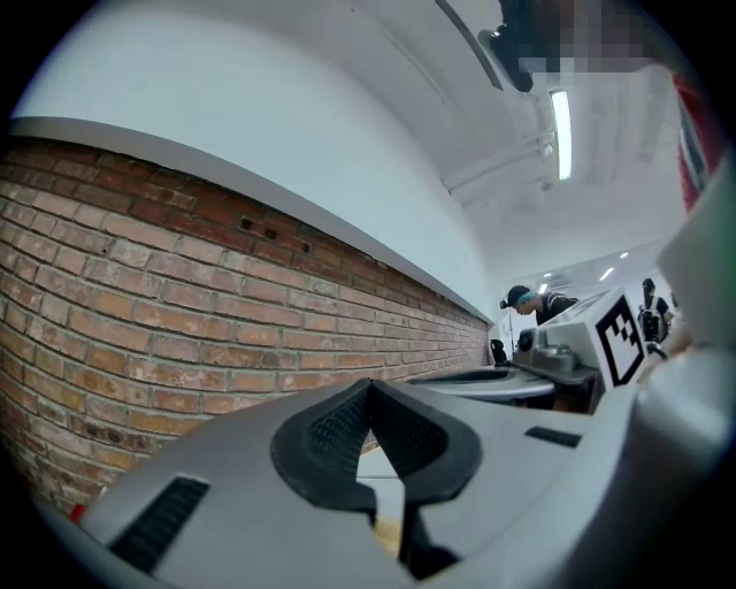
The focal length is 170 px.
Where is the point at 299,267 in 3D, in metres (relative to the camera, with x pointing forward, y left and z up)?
(0.518, 0.210, 0.085)

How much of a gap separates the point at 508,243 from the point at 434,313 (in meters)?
2.836

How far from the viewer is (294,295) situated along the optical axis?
491 mm

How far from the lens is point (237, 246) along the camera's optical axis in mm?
395

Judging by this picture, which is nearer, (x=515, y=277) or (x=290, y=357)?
(x=290, y=357)

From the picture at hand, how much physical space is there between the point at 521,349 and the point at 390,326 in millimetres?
650

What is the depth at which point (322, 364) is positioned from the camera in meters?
0.505

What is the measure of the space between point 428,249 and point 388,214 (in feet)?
1.122

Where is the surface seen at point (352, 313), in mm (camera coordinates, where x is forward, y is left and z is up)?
(632, 54, -69)

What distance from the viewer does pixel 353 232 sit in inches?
21.75

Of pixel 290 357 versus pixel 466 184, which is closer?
pixel 290 357

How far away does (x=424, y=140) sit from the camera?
59.30 inches

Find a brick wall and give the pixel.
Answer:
(174,276)

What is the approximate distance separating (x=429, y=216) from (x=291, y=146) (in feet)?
3.005

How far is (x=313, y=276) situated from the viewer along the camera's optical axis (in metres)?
0.547

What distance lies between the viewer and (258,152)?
1.065ft

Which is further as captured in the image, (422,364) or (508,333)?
(508,333)

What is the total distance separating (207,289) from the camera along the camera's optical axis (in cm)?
32.9
